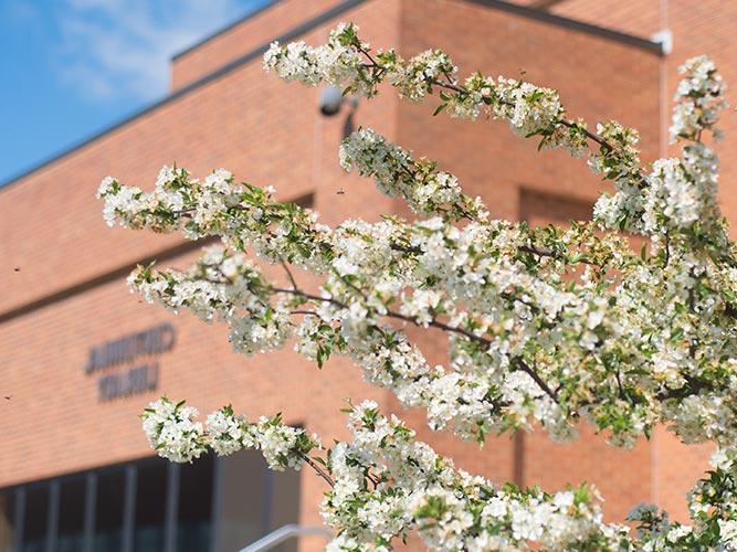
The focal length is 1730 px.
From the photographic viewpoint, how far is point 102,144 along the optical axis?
22151mm

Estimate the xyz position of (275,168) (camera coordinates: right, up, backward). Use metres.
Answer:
(-0.99, 1.15, -18.57)

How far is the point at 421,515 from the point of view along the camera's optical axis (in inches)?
241

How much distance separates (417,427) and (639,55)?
5.14 meters

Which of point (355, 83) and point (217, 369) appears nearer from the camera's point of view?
point (355, 83)

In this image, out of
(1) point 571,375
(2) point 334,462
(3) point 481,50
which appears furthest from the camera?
(3) point 481,50

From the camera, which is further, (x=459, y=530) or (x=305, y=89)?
(x=305, y=89)

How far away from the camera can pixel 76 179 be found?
22530 mm

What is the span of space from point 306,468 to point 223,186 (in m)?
10.1

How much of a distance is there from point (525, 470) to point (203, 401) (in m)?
4.36

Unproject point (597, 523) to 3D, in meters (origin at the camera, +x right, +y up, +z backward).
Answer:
(0.80, -0.87, -6.03)

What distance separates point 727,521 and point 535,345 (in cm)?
159

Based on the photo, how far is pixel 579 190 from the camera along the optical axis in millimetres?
17788

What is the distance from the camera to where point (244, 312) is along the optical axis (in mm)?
6728

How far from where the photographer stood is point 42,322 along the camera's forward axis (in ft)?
76.0

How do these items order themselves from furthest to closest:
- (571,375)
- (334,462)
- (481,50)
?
(481,50)
(334,462)
(571,375)

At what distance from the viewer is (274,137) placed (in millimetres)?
18699

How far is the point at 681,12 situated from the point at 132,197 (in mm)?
12180

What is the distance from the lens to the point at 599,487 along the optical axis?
16907mm

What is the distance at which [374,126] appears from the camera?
16.9m

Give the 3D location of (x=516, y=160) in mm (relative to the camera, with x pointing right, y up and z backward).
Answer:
(1490, 1163, -17338)

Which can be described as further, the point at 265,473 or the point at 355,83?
the point at 265,473

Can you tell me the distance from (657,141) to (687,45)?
1055 mm
